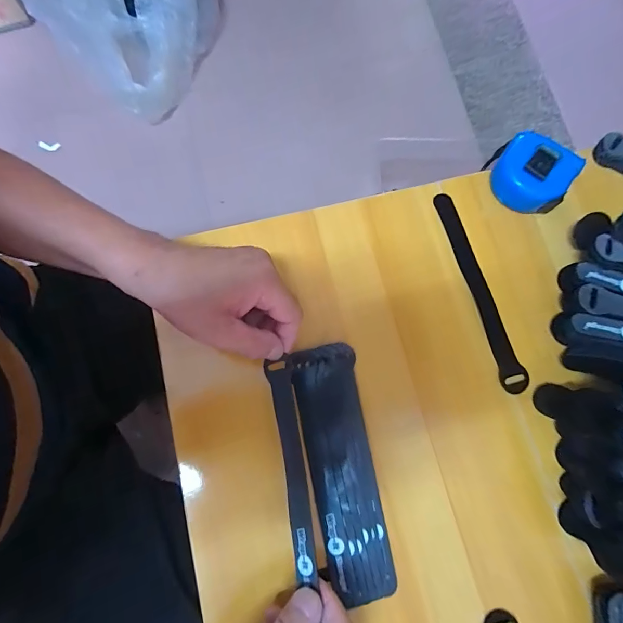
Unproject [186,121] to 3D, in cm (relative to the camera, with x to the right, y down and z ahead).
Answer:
(-33.3, -50.7, 101.5)

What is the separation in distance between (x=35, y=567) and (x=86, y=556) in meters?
0.046

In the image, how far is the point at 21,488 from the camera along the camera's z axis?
31.7 cm

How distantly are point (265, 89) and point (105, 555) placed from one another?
1149 mm

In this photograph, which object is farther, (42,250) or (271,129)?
(271,129)

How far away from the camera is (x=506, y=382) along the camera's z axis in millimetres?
338

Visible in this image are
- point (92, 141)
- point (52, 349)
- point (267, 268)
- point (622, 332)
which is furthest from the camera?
point (92, 141)

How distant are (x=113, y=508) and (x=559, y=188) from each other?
55.4 cm

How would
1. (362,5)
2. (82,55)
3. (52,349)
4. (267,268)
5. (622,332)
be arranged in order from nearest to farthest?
(267,268)
(622,332)
(52,349)
(82,55)
(362,5)

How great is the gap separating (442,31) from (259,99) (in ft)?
1.772

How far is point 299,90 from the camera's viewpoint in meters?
1.113

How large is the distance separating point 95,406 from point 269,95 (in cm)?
99.9

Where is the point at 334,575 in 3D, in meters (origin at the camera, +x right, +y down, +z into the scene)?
(0.018, 0.208, 0.299)

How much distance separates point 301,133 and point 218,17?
1.193 ft

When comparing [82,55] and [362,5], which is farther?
[362,5]

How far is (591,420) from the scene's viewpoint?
11.32 inches

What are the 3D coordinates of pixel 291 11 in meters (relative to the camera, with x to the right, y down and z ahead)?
(-0.057, -0.883, 1.117)

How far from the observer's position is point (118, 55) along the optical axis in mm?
879

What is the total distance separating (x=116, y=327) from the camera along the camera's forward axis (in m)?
0.449

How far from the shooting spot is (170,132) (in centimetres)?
101.1

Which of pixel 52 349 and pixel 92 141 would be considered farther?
pixel 92 141

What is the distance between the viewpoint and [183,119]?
3.304 ft

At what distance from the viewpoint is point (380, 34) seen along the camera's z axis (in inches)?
43.07
